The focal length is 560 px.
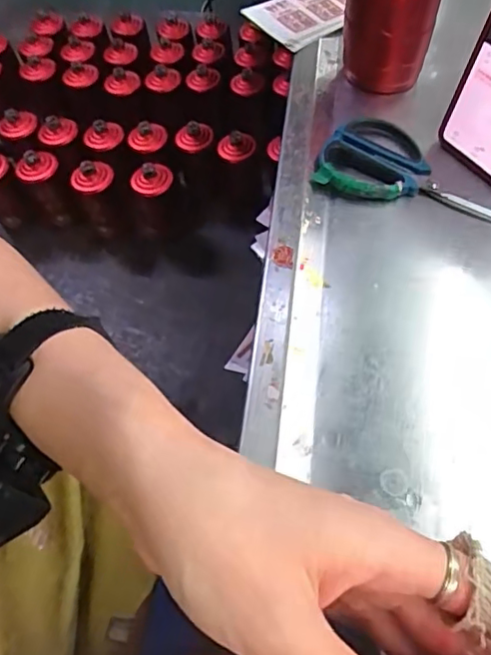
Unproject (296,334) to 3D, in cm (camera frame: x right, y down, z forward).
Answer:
(3.5, 0.4, 38.1)

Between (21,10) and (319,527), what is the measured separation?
160.4 centimetres

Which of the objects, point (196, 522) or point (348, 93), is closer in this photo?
point (196, 522)

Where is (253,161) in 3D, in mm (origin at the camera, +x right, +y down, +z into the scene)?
(17, -332, 1090)

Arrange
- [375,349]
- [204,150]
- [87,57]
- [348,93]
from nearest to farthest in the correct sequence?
[375,349], [348,93], [204,150], [87,57]

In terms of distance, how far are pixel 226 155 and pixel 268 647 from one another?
1005mm

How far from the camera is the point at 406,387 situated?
14.35 inches

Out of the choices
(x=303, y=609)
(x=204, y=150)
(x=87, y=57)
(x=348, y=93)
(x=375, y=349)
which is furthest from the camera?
(x=87, y=57)

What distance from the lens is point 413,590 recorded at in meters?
0.20

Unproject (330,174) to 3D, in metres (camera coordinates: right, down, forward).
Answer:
(0.070, -0.125, 0.443)

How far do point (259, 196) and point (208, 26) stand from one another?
1.524 ft

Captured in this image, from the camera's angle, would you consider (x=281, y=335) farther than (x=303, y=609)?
Yes

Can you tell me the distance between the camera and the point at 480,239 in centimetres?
40.8

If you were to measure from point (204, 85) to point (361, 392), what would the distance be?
1.02 meters

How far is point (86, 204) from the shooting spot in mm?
1108

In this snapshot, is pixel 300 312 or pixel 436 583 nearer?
pixel 436 583

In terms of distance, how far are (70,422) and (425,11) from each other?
1.349 feet

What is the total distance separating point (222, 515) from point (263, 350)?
19.5cm

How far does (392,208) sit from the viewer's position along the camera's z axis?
1.447ft

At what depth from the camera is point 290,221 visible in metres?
0.43

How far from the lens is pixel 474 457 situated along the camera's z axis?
339 mm

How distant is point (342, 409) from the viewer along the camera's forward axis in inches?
14.10

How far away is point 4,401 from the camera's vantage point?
0.27 m
